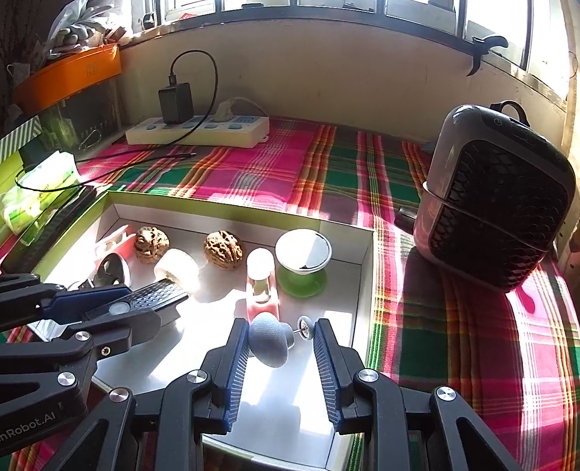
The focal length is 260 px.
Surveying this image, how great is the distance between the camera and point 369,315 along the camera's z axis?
0.13m

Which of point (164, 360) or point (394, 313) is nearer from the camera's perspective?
point (164, 360)

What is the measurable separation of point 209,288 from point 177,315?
0.104ft

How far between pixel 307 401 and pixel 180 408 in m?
0.09

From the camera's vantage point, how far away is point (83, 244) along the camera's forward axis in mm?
187

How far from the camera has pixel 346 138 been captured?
0.39 meters

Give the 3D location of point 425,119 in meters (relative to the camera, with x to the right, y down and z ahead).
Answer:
(0.234, -0.205, 0.379)

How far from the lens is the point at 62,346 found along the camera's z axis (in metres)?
0.07

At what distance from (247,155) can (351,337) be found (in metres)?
0.27

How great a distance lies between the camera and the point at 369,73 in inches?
14.22

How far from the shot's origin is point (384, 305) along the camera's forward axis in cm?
17.1

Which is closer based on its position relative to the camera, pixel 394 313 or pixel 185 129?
pixel 394 313

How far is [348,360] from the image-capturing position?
0.09 metres

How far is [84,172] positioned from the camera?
12.82 inches

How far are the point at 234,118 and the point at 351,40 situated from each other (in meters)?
0.23

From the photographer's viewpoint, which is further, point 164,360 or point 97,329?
point 164,360

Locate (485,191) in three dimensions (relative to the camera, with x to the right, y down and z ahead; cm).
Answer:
(12.8, -3.2, 13.6)
